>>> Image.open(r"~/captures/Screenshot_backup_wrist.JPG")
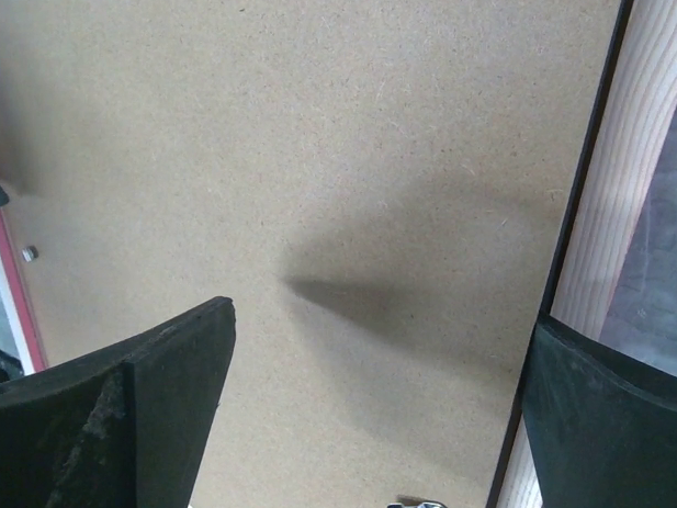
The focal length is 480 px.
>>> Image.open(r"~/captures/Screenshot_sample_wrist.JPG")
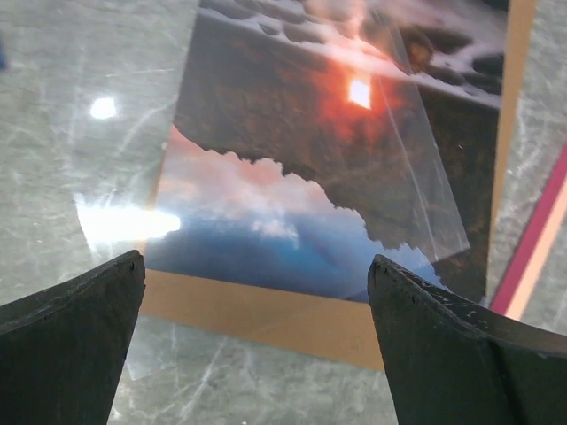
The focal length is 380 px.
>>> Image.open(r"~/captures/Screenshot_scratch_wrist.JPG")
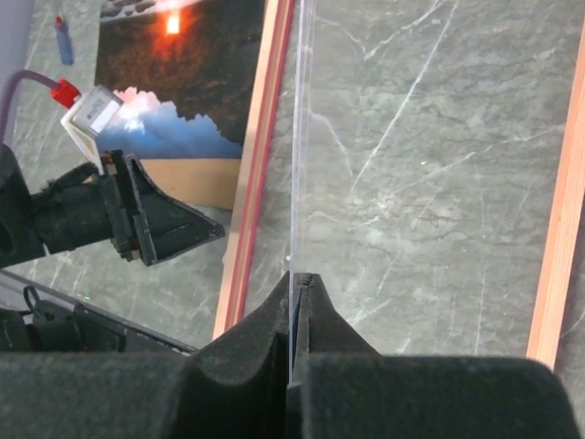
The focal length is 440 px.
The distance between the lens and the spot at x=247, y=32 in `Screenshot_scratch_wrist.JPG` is 0.525 m.
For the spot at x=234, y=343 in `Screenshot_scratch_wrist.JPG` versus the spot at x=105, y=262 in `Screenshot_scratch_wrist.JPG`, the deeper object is the spot at x=105, y=262 in `Screenshot_scratch_wrist.JPG`.
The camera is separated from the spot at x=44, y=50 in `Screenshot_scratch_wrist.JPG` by 0.749 m.
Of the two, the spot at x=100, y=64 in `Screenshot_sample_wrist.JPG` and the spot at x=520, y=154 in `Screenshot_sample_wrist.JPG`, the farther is the spot at x=520, y=154 in `Screenshot_sample_wrist.JPG`.
